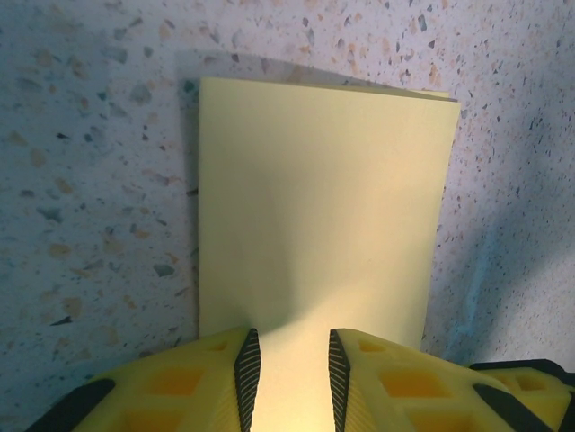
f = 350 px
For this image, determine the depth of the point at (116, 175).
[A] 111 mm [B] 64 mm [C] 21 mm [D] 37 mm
[B] 64 mm
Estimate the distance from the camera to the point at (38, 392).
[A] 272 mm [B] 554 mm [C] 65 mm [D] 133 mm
[C] 65 mm
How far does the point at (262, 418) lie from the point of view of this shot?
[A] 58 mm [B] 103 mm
[B] 103 mm
